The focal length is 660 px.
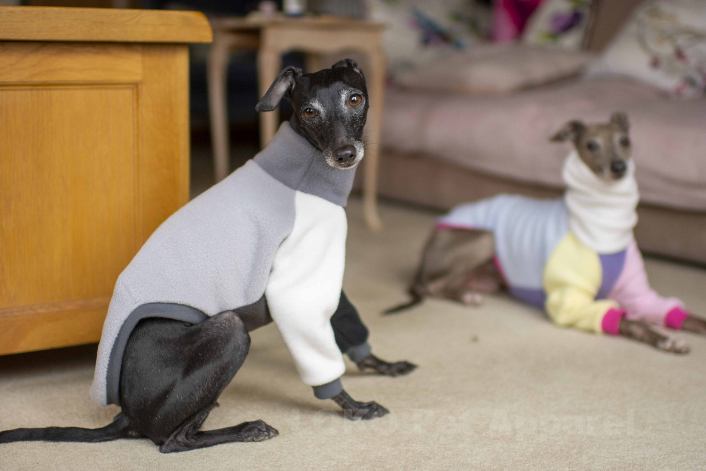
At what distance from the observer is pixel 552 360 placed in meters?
1.79

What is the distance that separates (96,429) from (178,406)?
20cm

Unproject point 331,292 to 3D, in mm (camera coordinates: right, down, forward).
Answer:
(-43, 116, 1346)

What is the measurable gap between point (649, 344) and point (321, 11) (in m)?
3.49

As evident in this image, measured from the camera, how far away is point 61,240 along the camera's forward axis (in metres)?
1.52

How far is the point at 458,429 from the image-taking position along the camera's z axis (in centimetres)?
142

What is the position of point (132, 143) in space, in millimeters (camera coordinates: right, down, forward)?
(-513, -214, 1540)

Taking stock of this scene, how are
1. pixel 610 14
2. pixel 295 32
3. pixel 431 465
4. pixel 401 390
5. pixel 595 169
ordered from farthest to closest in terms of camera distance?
pixel 610 14, pixel 295 32, pixel 595 169, pixel 401 390, pixel 431 465

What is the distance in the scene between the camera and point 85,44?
145 centimetres

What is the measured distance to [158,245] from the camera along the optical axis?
4.25 ft

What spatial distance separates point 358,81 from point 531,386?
85 cm

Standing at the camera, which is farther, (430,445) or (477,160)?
(477,160)

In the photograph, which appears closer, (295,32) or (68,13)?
(68,13)

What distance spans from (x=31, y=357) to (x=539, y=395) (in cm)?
129

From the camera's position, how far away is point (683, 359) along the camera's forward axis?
1.80m

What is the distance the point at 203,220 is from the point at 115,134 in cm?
39

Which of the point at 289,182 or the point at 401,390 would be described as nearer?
the point at 289,182

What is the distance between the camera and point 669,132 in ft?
8.30

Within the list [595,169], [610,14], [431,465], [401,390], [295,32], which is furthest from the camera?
[610,14]

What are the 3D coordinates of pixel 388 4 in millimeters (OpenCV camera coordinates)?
(213, -1398, 4008)

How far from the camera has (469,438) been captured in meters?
1.38

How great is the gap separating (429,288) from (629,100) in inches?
52.1

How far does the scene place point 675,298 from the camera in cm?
219
